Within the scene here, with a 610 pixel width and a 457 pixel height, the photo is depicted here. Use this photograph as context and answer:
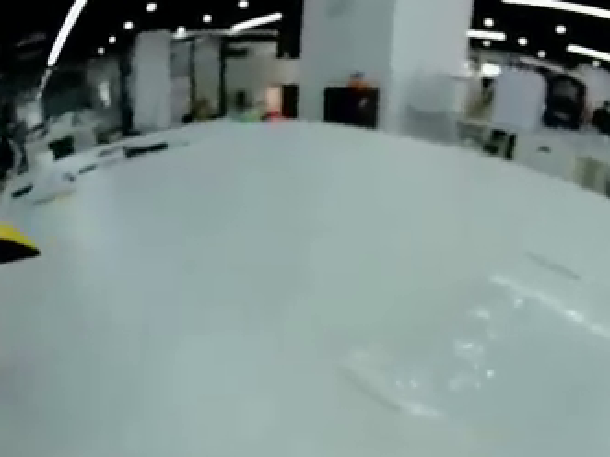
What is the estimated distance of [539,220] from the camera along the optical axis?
2.232 ft

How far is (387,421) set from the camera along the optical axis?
23.6 centimetres

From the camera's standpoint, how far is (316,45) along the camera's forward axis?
287.1cm

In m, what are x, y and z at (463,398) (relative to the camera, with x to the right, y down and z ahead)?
(0.114, 0.121, 0.245)

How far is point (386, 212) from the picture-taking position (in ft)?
2.383

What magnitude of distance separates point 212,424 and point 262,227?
1.496 feet

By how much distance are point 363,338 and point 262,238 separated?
0.335m

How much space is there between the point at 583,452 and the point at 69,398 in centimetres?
43.0

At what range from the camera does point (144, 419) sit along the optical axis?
265mm

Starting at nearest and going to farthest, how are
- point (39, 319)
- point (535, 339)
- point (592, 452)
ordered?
1. point (592, 452)
2. point (535, 339)
3. point (39, 319)

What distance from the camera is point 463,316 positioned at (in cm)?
36.0

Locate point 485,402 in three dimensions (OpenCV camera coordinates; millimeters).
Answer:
(128, 121, 236)

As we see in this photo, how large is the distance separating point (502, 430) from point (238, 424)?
18.6 centimetres

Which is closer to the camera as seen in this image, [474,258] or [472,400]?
[472,400]

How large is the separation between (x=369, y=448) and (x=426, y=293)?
0.770ft

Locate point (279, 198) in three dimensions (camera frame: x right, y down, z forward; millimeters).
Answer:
(-55, -65, 823)

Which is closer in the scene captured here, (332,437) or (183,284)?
(332,437)

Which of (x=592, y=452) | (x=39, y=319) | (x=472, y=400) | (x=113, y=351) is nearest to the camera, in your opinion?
(x=592, y=452)

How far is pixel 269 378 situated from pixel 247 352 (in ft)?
0.162

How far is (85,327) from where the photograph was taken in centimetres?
44.2

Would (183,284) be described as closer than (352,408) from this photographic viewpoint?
No

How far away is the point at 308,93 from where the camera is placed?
118.00 inches

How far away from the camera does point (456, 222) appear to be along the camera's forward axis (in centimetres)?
67.0
